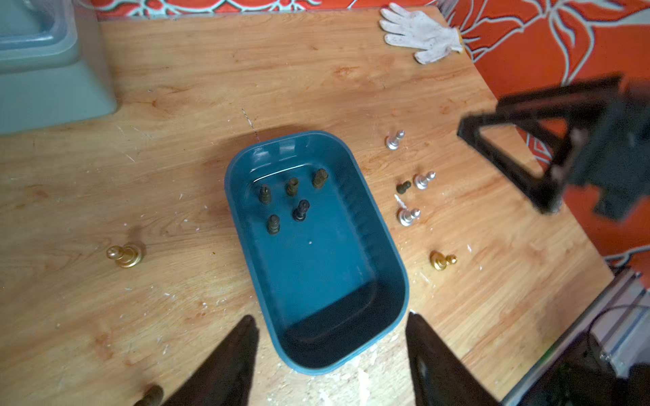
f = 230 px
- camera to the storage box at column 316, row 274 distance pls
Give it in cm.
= 30.5
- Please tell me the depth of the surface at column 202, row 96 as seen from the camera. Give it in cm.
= 34.6
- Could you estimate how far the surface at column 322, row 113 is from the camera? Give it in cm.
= 39.0
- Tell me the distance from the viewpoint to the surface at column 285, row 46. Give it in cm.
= 41.8
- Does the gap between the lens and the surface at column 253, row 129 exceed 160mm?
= Yes.
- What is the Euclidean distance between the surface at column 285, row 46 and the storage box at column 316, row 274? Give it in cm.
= 37.8
